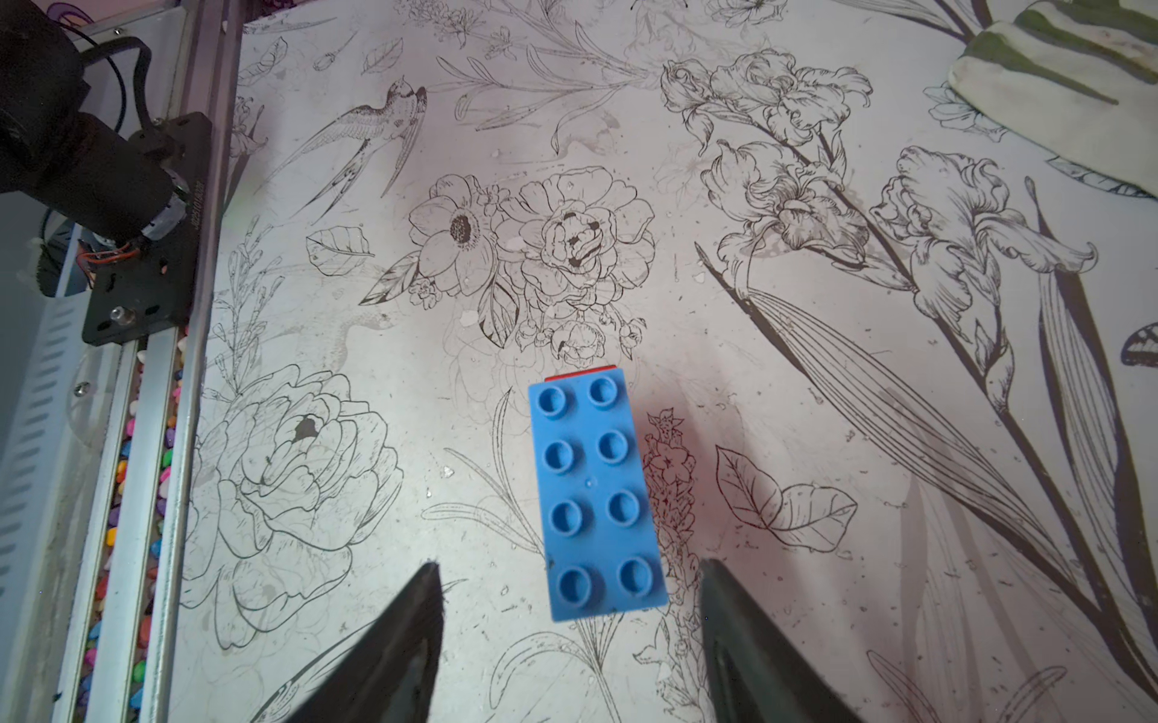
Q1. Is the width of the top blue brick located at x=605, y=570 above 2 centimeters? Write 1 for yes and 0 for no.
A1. 1

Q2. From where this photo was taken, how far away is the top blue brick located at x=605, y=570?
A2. 11.1 centimeters

